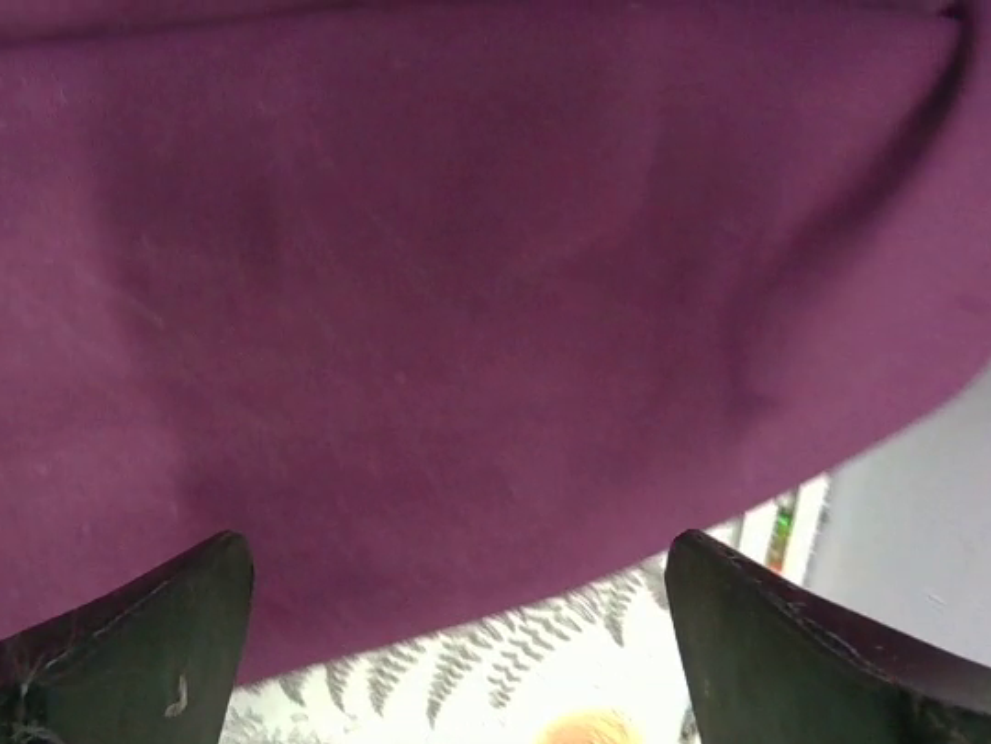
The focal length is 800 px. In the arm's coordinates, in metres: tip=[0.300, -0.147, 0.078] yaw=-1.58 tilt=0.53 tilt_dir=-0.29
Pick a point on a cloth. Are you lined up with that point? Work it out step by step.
Cloth: at (424, 289)
Going straight down, the gripper lands at: (419, 425)
Error right in the picture ≈ 0.003 m
Error up in the picture ≈ 0.036 m
Picture right, in the arm's axes = (cos(yaw), sin(yaw)) = (cos(-1.58), sin(-1.58)) = (-0.009, -1.000)
Picture up, in the arm's axes = (-sin(yaw), cos(yaw)) = (1.000, -0.009)
Move = error right × picture right + error up × picture up = 0.003 × (-0.009, -1.000) + 0.036 × (1.000, -0.009) = (0.036, -0.003) m
Target = tip + move = (0.300, -0.147) + (0.036, -0.003) = (0.336, -0.150) m
Distance to move = √(0.036² + (-0.003)²) = 0.036 m
Lined up (within 0.02 m)? 0.036 ≥ 0.02, so no
